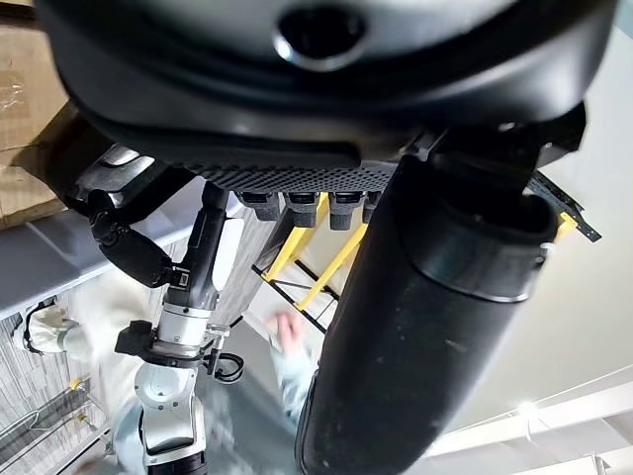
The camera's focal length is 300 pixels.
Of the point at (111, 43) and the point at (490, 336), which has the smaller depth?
point at (111, 43)

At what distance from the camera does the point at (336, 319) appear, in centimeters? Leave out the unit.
9.2

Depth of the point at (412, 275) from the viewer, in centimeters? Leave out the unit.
6.5

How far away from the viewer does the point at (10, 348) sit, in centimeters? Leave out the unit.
94.0

